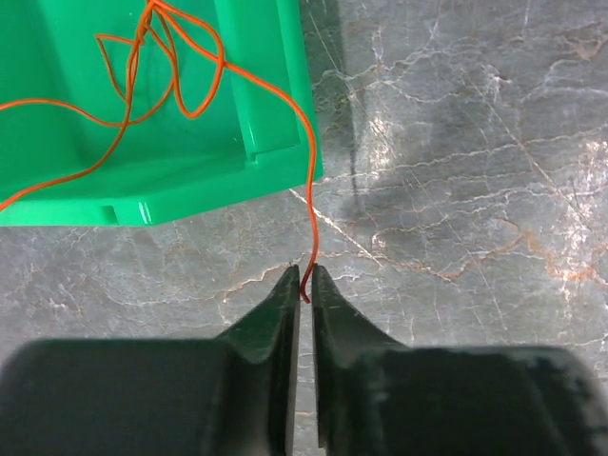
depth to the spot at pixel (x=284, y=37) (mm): 126
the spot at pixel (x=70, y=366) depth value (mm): 33
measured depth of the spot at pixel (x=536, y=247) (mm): 148
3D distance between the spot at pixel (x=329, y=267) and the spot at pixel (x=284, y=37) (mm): 108
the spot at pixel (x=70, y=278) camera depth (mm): 285
